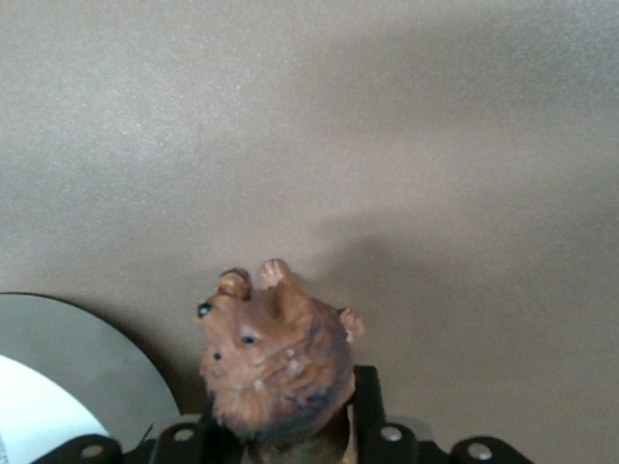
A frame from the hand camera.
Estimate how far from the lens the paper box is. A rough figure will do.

I can't find the paper box in this picture.

